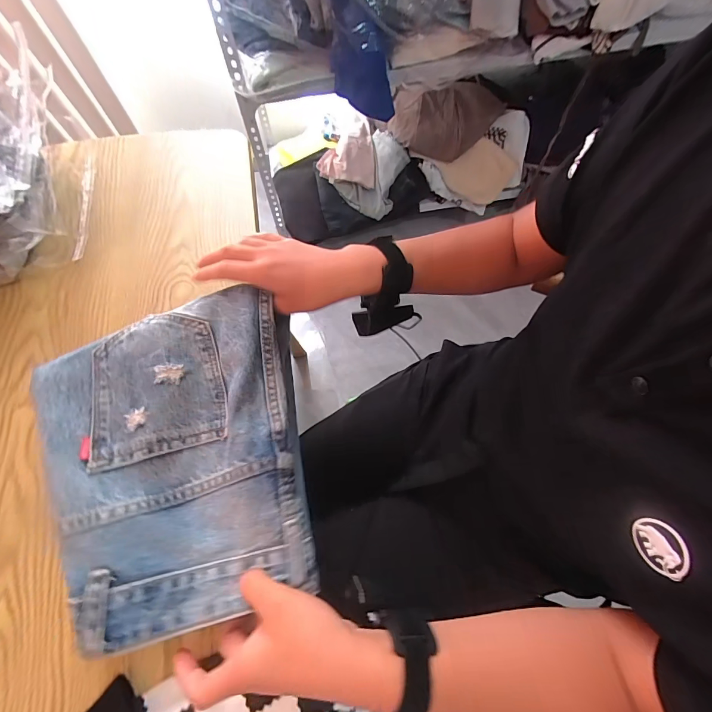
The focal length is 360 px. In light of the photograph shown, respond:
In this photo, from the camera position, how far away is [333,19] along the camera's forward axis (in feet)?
2.323

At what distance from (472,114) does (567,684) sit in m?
1.387

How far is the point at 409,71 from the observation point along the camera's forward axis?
0.845 m

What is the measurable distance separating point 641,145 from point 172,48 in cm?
116.8

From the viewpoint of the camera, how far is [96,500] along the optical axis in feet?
1.011

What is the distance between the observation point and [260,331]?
368mm

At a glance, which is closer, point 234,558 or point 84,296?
point 234,558

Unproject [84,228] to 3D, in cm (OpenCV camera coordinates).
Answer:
(-37.6, -17.7, 49.6)

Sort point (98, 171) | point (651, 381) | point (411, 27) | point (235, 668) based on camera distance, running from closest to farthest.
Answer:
point (651, 381)
point (235, 668)
point (98, 171)
point (411, 27)

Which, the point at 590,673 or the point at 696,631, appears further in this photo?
the point at 590,673

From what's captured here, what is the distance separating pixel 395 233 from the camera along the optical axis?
4.516ft

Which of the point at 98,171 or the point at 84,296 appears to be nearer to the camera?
the point at 84,296

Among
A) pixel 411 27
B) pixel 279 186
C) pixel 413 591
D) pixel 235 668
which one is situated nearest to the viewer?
pixel 235 668

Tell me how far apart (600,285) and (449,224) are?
1233 mm

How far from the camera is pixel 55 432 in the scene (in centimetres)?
33.2

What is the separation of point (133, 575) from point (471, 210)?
54.52 inches

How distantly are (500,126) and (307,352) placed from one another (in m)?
0.986

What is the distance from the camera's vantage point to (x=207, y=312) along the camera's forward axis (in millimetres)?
373

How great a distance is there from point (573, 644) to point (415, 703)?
0.430ft

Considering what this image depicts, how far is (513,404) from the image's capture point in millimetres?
367

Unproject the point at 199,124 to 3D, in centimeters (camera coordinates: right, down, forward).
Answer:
(-53.4, -79.1, 122.1)

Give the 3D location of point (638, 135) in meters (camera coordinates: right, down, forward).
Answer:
(0.181, -0.141, 0.229)

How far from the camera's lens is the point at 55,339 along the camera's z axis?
0.435m
